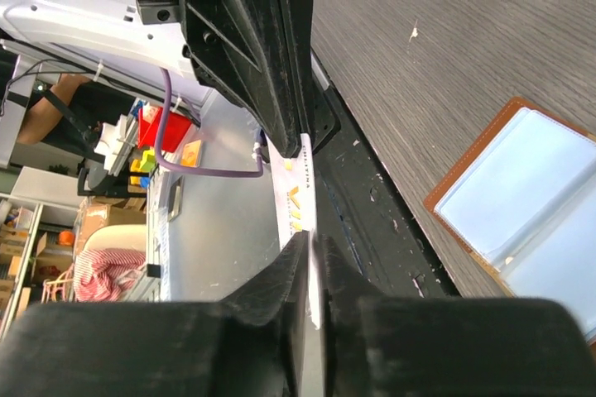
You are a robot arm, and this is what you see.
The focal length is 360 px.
To reach the card holder at (545,200), the hand has to go right.
Moving straight along its axis, the tool tip reaches the level of the card holder at (545,200) after 5.6 centimeters.
